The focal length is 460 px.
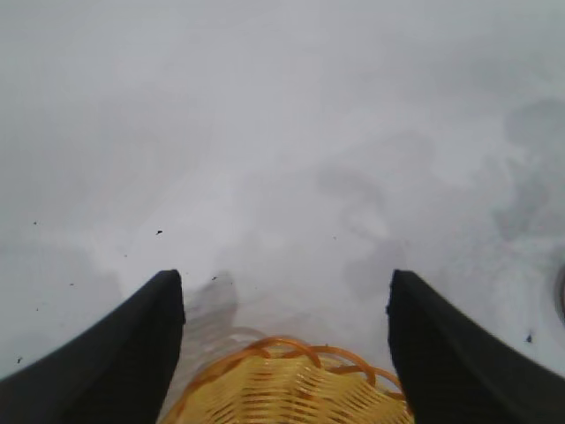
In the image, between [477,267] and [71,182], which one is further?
[477,267]

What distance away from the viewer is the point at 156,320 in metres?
0.10

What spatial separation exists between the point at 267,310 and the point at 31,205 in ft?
0.45

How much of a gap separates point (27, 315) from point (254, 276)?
116mm

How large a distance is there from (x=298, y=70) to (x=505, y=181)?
0.18m

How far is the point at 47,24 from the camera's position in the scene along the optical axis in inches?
10.16

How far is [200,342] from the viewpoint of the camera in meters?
0.25

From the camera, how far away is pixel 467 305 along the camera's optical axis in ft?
1.01

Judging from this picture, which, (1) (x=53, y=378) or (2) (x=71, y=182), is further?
(2) (x=71, y=182)

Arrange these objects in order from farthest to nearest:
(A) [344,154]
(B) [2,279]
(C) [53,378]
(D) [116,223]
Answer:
1. (A) [344,154]
2. (D) [116,223]
3. (B) [2,279]
4. (C) [53,378]

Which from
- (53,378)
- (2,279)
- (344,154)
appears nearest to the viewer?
(53,378)

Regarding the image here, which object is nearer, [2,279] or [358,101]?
[2,279]

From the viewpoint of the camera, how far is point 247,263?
0.27 m

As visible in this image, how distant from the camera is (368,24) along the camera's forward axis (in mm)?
353

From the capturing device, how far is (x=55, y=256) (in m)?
0.23

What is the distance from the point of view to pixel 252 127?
0.29 metres

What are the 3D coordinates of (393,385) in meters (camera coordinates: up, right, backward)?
(-0.100, 0.057, -0.247)

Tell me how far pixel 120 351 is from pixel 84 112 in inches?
8.14

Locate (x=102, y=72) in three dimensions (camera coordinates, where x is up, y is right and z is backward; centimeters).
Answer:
(7.3, -10.7, -26.4)

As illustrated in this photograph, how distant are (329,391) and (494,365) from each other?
0.532 ft

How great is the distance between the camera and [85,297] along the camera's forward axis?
23.2 centimetres

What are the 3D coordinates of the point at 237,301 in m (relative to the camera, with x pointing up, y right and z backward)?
(-0.058, -0.029, -0.260)
